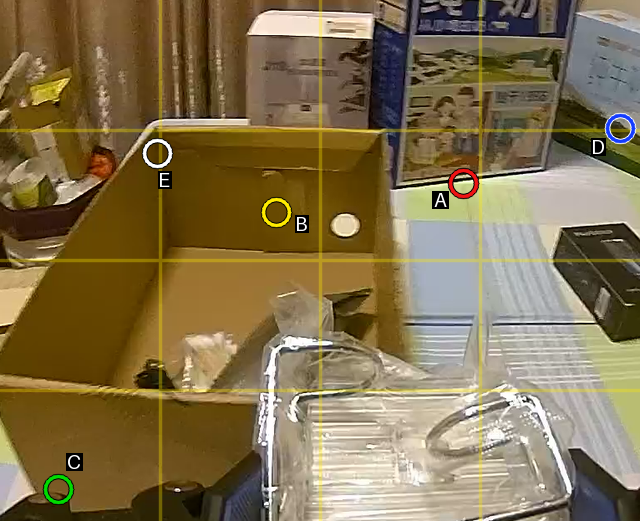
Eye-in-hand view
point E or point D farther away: Point D.
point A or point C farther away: Point A.
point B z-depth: 584 mm.
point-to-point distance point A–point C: 583 mm.
